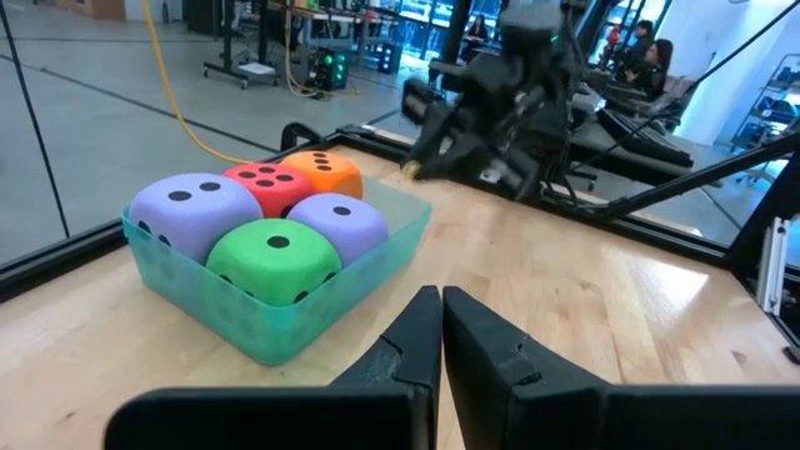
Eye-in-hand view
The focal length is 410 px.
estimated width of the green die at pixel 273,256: 78 millimeters.
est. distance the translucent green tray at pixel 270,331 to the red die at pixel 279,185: 156 millimeters.
